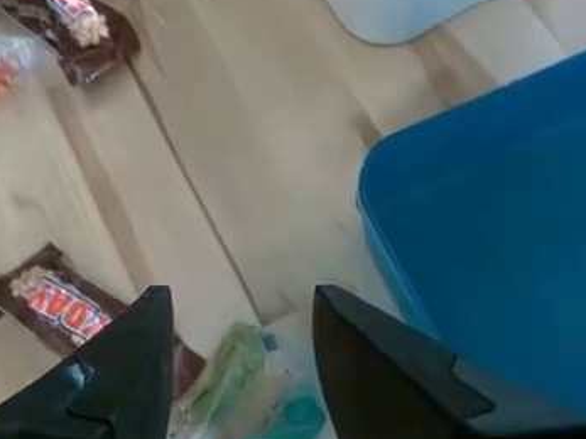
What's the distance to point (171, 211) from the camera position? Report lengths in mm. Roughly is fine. Its depth is about 249 mm.
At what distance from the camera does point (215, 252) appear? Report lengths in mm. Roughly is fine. Roughly 245 mm from the viewpoint.
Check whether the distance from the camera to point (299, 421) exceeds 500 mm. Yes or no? no
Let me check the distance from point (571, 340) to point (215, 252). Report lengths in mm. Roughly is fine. Looks like 147 mm.
